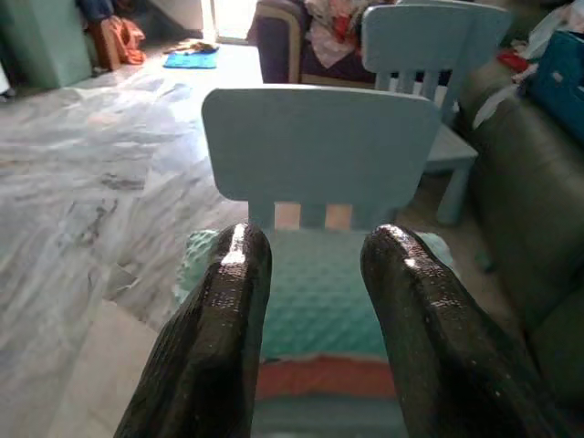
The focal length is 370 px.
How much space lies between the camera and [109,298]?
3.526 ft

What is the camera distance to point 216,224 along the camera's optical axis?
1345 millimetres

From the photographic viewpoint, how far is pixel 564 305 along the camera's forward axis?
84.3cm

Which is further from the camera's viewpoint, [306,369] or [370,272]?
[306,369]

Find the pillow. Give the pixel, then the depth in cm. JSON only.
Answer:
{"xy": [315, 301], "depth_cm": 50.1}

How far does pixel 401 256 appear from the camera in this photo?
8.2cm

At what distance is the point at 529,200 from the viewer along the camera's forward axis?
0.932m

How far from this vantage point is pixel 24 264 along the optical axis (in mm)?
1163

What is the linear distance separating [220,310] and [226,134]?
0.574 metres

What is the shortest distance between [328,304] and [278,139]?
11.08 inches

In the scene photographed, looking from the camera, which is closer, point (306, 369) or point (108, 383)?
point (306, 369)

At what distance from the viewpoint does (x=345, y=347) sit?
49.1cm

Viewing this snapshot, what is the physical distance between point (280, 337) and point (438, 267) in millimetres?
445

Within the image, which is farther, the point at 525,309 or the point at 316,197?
the point at 525,309

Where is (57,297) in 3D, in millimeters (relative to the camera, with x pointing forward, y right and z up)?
(1073, -690, -237)

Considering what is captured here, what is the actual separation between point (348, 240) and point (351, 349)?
0.179 meters

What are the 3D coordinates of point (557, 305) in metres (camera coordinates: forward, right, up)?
(0.861, 0.615, -0.210)

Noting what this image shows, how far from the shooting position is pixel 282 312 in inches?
19.52
